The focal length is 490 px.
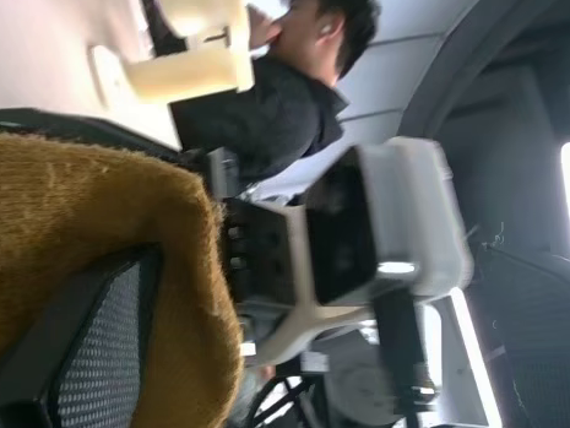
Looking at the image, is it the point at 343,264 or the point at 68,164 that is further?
the point at 343,264

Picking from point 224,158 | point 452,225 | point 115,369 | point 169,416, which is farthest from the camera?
point 224,158

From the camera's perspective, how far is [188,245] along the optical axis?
0.319 feet

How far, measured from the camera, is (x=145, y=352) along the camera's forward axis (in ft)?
0.285

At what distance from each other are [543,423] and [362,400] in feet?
0.652

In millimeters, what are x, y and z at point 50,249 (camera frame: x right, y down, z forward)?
(-44, 7, 89)

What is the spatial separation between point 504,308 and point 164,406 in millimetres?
70

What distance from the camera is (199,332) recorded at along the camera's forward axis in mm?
100

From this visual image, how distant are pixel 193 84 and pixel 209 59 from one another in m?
0.024

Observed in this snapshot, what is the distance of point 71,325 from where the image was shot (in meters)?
0.064

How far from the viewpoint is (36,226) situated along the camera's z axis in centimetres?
8.5

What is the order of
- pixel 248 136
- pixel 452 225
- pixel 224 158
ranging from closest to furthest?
pixel 452 225 < pixel 224 158 < pixel 248 136

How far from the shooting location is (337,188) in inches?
5.73

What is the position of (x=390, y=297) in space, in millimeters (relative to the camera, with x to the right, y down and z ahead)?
(29, 23, 132)

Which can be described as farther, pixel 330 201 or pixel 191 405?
pixel 330 201

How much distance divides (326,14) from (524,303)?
998mm

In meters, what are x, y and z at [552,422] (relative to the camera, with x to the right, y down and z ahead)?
(0.041, 0.032, 0.073)

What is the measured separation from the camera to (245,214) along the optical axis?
6.16 inches

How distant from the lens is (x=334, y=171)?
149 millimetres

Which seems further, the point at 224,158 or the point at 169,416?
the point at 224,158

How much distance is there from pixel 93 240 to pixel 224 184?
0.071 m

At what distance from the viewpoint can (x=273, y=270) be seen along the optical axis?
15.4 centimetres

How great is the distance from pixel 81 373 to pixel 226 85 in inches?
14.17
